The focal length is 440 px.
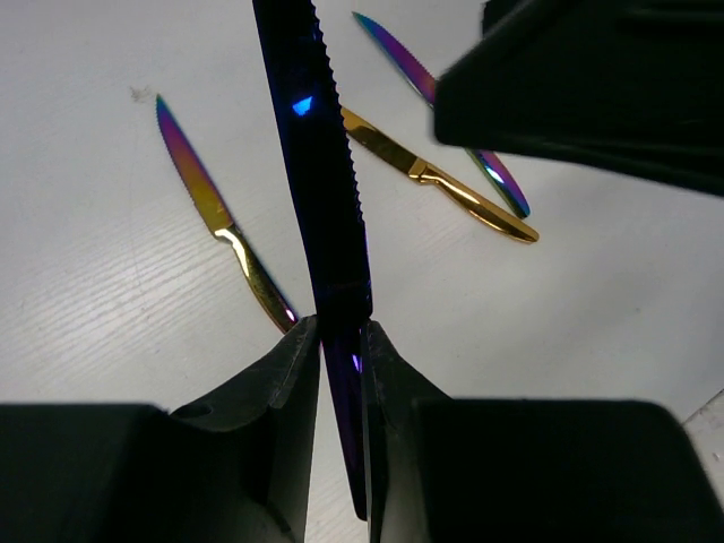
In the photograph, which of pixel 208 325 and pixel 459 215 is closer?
pixel 208 325

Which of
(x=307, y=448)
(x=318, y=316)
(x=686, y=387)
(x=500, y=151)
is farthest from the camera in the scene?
(x=686, y=387)

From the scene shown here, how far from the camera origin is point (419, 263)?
335 mm

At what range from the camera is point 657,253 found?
36.4 cm

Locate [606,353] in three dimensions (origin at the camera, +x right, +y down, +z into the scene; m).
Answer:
(0.197, 0.059, 0.346)

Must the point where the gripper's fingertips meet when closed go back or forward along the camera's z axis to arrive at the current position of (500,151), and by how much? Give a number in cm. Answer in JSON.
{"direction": "back", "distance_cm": 6.6}

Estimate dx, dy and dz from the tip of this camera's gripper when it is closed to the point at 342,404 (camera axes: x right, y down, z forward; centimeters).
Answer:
(0.0, 2.6, 0.2)

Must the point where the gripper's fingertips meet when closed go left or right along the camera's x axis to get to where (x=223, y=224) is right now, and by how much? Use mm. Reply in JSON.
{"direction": "left", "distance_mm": 91}

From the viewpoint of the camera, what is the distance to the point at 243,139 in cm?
33.0

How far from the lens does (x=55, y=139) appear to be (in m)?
0.312

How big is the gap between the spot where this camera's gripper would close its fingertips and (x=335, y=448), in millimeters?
190

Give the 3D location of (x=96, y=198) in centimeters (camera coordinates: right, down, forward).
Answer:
(-18.4, -5.7, 31.0)

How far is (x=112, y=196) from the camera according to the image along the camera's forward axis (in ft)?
1.022

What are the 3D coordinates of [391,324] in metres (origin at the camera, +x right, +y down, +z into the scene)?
(0.025, 0.034, 0.326)

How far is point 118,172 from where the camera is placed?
314 millimetres

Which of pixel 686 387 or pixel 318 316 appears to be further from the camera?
pixel 686 387

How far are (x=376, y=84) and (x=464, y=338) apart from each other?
0.693 feet

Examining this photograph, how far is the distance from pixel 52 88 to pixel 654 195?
0.481m

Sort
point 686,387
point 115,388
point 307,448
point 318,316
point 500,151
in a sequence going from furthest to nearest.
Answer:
point 686,387 > point 115,388 > point 318,316 > point 307,448 > point 500,151

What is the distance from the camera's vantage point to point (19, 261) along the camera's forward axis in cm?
29.7

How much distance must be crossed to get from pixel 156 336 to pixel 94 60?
210mm

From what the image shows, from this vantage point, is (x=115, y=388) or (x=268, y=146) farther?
(x=268, y=146)

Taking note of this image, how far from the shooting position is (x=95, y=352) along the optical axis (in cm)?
29.6

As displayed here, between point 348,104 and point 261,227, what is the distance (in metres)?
0.120

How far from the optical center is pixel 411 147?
347mm

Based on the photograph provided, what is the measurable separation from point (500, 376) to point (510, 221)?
0.121 meters

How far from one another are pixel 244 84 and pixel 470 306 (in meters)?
0.241
